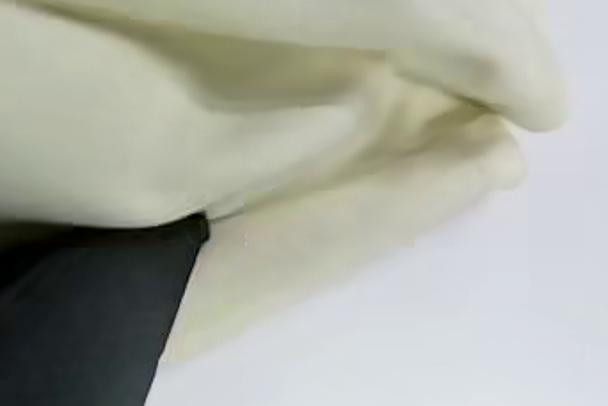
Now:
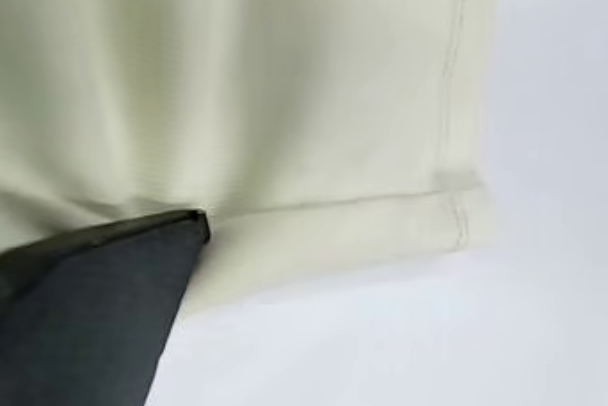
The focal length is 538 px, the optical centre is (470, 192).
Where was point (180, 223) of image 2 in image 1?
on the gripper
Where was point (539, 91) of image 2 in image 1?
out of view
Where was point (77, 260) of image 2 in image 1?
on the gripper
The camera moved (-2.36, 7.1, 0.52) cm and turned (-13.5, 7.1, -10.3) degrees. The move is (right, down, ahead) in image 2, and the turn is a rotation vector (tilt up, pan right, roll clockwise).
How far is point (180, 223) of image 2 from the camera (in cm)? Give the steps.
Same point in image 1: it moves with the camera, so can't triangulate
Estimated depth: about 8.6 cm
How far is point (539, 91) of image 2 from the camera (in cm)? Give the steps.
Same point in image 1: out of view, so can't triangulate
Estimated depth: about 20.6 cm
